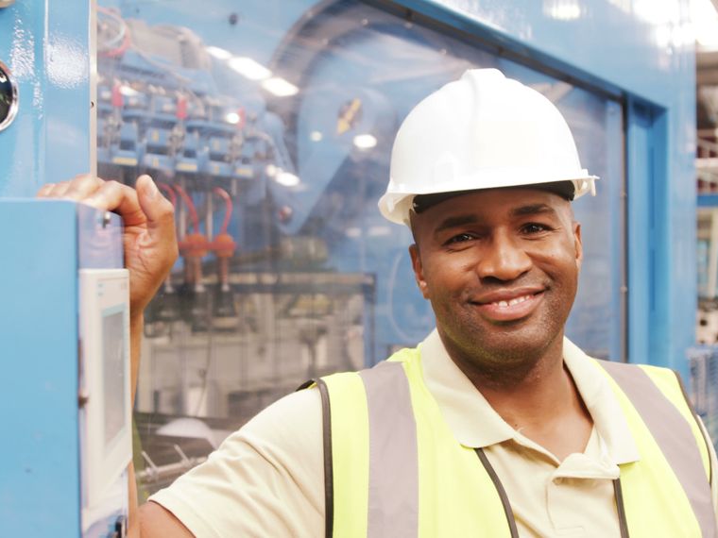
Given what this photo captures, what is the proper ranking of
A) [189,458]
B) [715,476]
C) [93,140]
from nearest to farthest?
[93,140] → [715,476] → [189,458]

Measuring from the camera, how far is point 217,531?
1.09 metres

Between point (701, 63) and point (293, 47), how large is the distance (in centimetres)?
1220

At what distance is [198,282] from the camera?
7.09 feet

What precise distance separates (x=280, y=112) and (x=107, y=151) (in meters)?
0.55

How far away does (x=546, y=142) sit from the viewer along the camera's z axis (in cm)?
131

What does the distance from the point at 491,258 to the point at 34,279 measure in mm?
707

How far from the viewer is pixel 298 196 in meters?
2.32

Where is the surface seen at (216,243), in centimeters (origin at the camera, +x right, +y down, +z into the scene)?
(-38, -7, 218)

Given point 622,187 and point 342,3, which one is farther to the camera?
point 622,187

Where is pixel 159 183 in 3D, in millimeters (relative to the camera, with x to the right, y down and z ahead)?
(-485, -208, 2008)

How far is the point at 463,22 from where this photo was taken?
2066 millimetres

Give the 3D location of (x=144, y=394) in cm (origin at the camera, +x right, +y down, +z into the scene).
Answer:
(-56, 33, 215)

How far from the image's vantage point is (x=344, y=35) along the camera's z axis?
2.17 metres

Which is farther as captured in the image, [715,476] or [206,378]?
[206,378]

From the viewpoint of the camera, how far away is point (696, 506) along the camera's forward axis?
129 cm

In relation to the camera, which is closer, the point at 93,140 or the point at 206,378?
the point at 93,140

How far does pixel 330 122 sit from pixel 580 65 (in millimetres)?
792

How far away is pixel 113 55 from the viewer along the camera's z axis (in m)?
1.78

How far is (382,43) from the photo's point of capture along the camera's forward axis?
7.35ft

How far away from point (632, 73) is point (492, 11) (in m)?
0.95

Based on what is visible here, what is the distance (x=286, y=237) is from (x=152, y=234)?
132 centimetres

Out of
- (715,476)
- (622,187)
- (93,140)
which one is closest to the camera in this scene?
(93,140)
